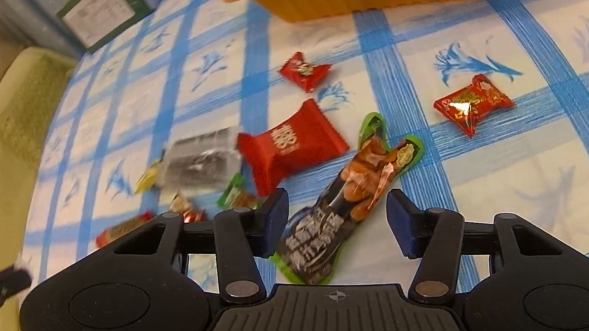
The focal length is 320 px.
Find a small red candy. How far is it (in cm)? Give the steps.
Pixel: (305, 70)
Opposite edges: (288, 58), (322, 81)
Apparent span = √((322 - 288)² + (81 - 58)²) = 41 px
True span ≈ 3.4 cm
Distance = focal length × true span / apparent span = 320 × 3.4 / 41 = 26.5 cm
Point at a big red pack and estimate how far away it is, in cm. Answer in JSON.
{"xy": [290, 144], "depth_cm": 20.8}
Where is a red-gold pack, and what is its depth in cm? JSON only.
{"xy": [472, 103], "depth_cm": 18.9}
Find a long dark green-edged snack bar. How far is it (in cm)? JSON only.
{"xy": [351, 202], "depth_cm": 17.5}
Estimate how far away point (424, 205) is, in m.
0.182
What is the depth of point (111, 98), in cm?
38.8
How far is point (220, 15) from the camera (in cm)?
38.6
